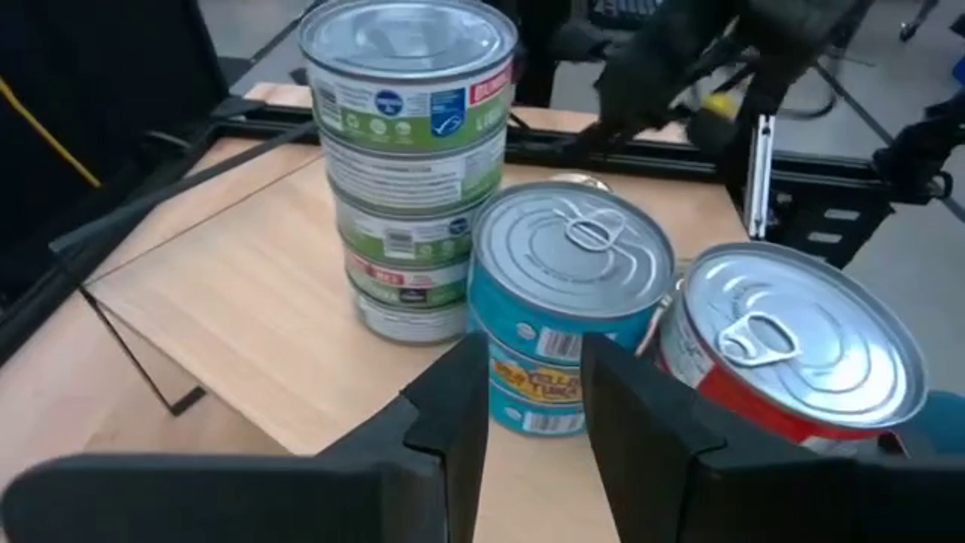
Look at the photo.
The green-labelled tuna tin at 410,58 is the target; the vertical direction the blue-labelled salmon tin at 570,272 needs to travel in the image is up.
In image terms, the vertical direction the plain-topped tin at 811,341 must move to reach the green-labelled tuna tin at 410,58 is up.
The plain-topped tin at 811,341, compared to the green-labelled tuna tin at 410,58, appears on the right side in the image.
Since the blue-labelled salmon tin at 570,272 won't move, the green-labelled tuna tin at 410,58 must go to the right in the image to meet it.
